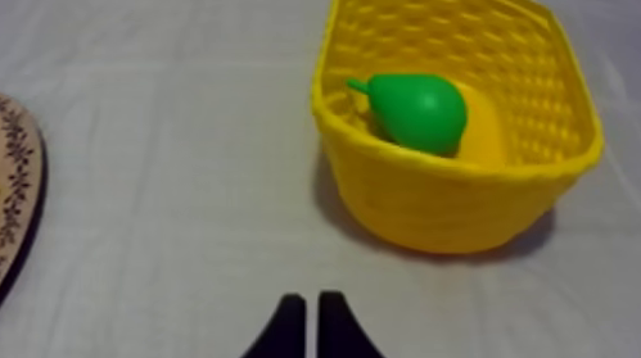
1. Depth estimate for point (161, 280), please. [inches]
Close to 11.7 in.
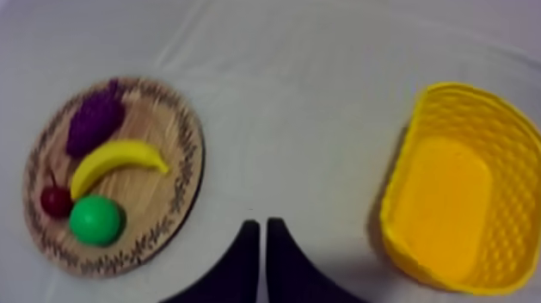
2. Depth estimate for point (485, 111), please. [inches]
Close to 13.0 in.
